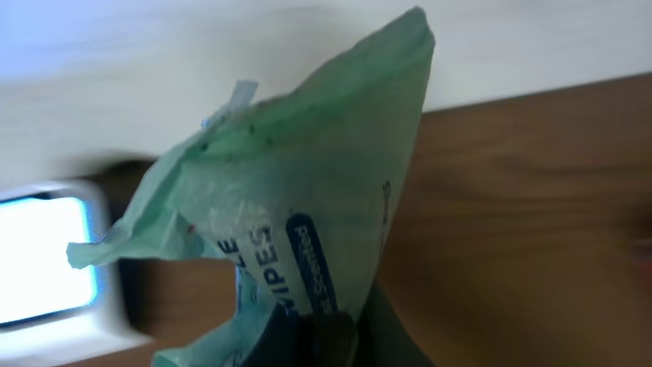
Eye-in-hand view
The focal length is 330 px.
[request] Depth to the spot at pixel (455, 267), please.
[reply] approximately 11.3 inches
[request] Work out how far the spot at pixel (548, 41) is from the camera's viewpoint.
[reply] approximately 12.0 inches
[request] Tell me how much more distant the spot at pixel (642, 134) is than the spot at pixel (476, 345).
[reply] approximately 3.5 inches
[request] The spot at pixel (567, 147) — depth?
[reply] approximately 13.5 inches
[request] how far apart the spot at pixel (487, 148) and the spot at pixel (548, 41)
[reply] approximately 4.3 inches
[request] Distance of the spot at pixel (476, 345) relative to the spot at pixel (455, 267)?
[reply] approximately 2.4 inches
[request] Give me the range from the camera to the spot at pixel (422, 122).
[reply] approximately 13.7 inches
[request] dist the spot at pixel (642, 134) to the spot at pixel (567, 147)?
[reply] approximately 3.5 inches
